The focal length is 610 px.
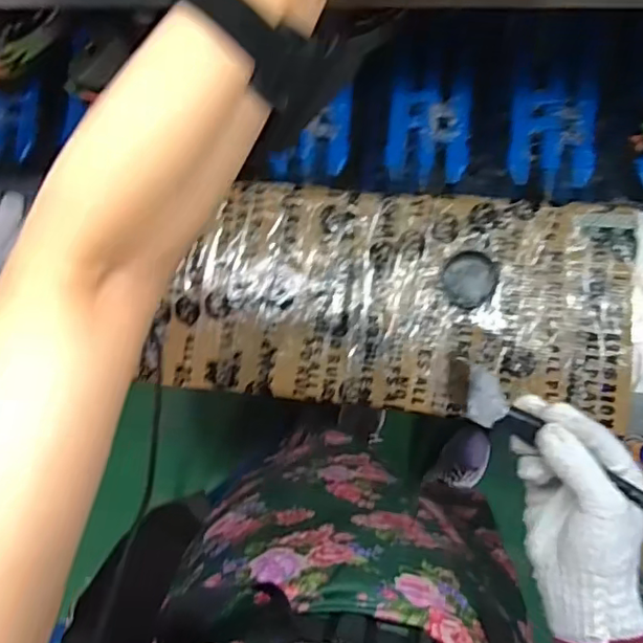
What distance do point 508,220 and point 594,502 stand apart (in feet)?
1.147

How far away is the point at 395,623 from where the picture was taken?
1.293 ft

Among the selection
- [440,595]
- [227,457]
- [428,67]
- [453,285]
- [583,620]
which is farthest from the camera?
[227,457]

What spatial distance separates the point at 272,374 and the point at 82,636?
1.694 ft

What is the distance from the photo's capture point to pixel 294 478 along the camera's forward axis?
0.634m

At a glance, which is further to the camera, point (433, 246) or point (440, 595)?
point (433, 246)

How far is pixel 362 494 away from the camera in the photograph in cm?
59.6

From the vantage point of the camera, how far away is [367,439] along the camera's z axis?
1314 mm

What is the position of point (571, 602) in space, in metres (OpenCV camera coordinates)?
(0.164, 0.185, 0.401)

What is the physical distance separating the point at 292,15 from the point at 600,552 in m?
0.361

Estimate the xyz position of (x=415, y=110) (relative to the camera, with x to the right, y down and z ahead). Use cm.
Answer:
(11.0, -24.8, 71.7)

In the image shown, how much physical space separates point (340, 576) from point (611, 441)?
0.210m

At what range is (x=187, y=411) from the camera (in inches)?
54.11

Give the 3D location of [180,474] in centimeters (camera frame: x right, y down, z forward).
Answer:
(-31.8, 34.7, 137.9)

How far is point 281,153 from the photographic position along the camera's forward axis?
0.737 metres

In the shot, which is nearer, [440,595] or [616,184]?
[440,595]

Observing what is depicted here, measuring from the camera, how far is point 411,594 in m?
0.419

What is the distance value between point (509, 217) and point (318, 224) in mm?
209

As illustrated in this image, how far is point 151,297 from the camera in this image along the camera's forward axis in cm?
29.1

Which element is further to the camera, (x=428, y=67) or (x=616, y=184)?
(x=616, y=184)

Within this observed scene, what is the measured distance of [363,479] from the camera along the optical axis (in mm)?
626

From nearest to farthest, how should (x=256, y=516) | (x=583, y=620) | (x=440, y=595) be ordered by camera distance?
1. (x=583, y=620)
2. (x=440, y=595)
3. (x=256, y=516)

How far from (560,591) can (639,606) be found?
0.154ft
